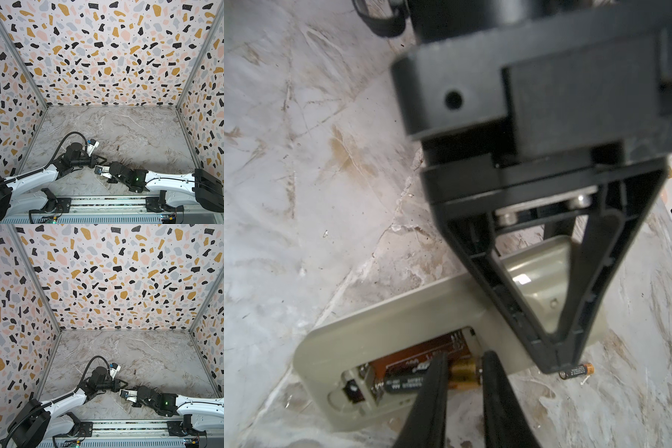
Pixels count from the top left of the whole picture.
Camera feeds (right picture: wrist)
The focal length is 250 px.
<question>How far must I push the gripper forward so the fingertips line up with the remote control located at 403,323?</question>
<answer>1.0 centimeters</answer>
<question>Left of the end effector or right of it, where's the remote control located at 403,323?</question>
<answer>left</answer>
